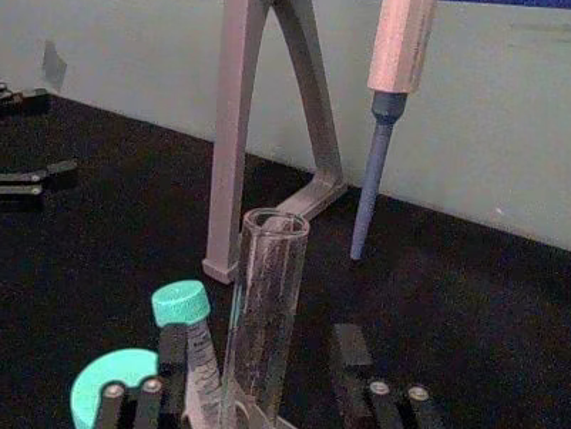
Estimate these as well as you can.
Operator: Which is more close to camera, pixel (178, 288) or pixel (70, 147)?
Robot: pixel (178, 288)
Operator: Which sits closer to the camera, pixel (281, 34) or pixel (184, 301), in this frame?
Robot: pixel (184, 301)
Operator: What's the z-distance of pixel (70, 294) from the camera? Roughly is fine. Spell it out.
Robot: forty-one centimetres
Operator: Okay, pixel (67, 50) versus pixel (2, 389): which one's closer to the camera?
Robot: pixel (2, 389)
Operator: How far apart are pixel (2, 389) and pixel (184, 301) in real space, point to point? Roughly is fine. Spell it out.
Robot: twenty centimetres
